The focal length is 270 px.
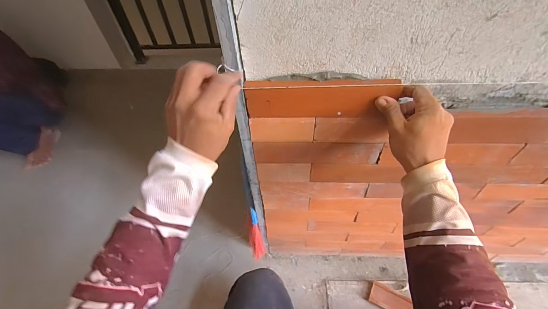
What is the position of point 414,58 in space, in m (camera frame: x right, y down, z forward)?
(0.196, -0.135, 0.385)

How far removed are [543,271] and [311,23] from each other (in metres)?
1.068

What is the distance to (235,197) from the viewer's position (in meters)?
1.130

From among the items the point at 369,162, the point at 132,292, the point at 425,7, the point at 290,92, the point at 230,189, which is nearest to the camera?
the point at 132,292

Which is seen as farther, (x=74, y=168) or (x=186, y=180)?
(x=74, y=168)

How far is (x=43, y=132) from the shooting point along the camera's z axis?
4.034 feet

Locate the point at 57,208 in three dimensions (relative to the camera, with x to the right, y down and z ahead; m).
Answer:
(-1.049, 0.264, 1.330)

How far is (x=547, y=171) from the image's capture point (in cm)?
52.0

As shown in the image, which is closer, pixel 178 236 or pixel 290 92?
pixel 178 236

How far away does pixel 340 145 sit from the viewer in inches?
19.28

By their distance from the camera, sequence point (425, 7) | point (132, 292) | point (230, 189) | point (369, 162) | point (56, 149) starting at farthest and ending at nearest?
point (56, 149)
point (230, 189)
point (369, 162)
point (425, 7)
point (132, 292)

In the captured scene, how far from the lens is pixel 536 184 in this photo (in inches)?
21.77

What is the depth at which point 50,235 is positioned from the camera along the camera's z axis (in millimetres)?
1310

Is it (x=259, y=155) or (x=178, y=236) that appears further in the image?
(x=259, y=155)

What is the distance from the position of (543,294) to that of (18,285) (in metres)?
1.986

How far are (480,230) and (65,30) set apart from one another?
2231mm

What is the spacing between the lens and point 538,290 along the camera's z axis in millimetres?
807

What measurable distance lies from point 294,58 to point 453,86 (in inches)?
9.82

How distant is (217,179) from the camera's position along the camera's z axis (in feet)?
3.588

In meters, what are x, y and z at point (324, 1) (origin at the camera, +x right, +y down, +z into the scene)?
(0.061, -0.184, 0.332)

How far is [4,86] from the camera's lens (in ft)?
3.418

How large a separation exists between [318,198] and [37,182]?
1348mm

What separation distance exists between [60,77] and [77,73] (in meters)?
0.077
